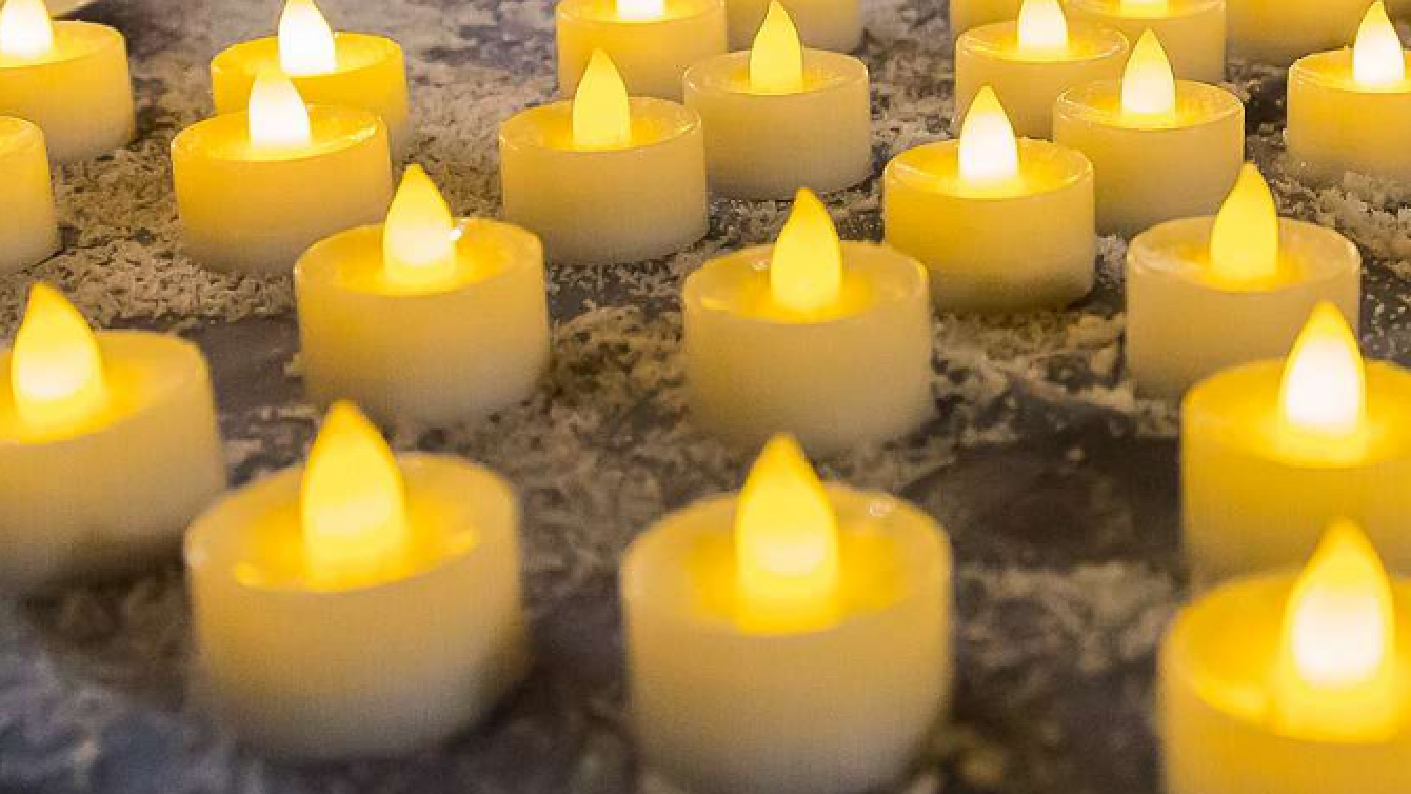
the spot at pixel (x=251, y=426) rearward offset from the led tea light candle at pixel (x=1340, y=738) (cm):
8.4
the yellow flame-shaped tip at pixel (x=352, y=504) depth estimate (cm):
36.2
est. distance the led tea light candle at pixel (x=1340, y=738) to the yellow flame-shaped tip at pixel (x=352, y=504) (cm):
11.2
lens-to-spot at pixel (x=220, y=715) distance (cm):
36.1
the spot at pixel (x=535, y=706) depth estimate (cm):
36.2
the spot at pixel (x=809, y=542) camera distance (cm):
35.4
